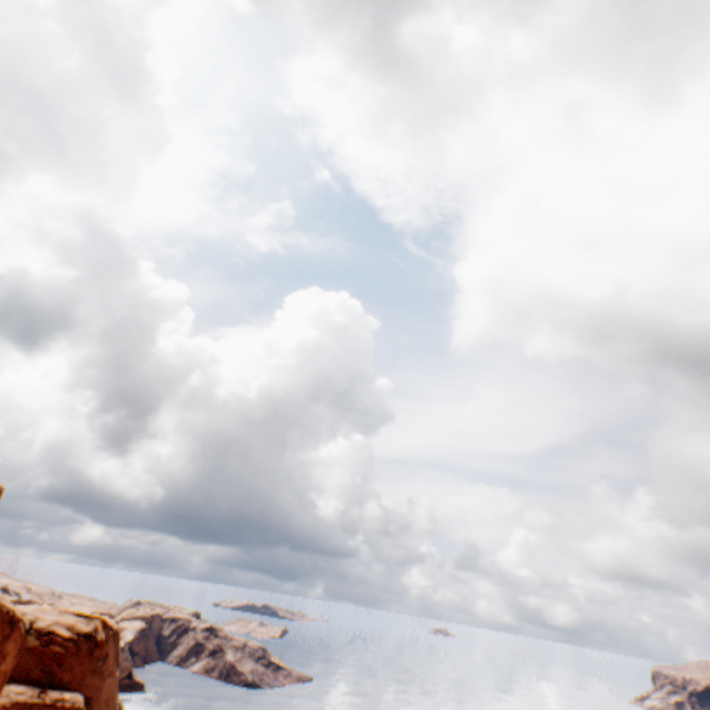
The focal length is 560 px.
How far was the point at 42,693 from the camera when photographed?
4407 cm

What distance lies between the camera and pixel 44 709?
43.1m

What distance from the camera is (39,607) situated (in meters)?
51.4

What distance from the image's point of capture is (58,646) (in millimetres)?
47393

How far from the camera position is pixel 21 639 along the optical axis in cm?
3228

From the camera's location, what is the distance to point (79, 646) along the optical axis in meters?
48.5

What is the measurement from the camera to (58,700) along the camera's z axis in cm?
4432
